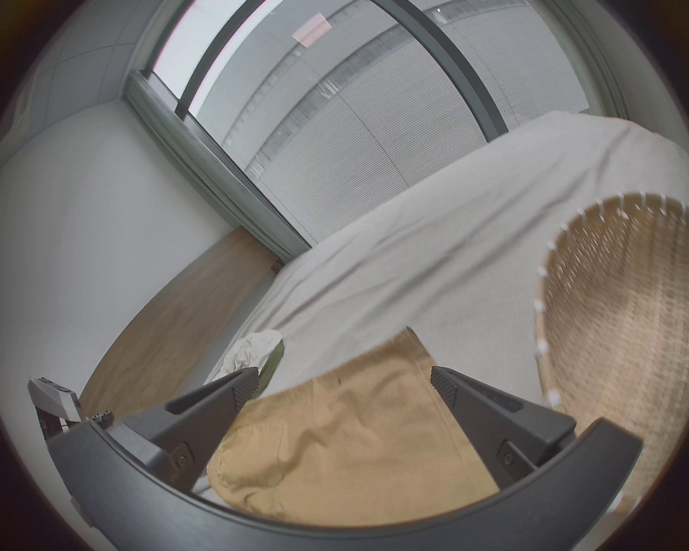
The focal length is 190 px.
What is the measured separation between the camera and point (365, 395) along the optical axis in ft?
0.73

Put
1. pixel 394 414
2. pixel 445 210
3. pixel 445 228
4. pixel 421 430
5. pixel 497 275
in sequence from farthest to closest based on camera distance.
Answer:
pixel 445 210 > pixel 445 228 > pixel 497 275 > pixel 394 414 > pixel 421 430

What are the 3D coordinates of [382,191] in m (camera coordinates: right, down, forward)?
(0.221, -0.492, 1.010)

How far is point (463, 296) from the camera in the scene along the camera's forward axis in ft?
0.77

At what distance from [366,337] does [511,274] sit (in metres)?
0.24

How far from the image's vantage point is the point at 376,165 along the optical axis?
36.88 inches

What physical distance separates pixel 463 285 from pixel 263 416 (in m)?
0.41

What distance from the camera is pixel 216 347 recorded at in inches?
33.49

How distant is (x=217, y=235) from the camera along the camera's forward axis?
1175 millimetres

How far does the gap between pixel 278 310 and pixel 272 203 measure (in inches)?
34.43

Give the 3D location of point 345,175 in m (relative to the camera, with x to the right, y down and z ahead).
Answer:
(0.009, -0.593, 1.013)

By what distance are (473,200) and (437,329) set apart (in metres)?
0.35

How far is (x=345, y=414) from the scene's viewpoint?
216 millimetres

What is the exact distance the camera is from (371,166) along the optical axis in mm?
948

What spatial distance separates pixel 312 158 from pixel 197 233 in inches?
36.11

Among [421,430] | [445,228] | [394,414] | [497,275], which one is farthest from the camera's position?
[445,228]

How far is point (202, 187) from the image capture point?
107.6 centimetres

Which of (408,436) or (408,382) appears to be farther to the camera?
(408,382)

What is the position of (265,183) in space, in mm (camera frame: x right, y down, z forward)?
(-552, -648, 1159)

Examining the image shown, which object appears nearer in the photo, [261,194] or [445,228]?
[445,228]

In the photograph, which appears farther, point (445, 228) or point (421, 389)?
point (445, 228)

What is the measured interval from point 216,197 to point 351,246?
1105mm

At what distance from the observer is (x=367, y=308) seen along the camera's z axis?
14.45 inches
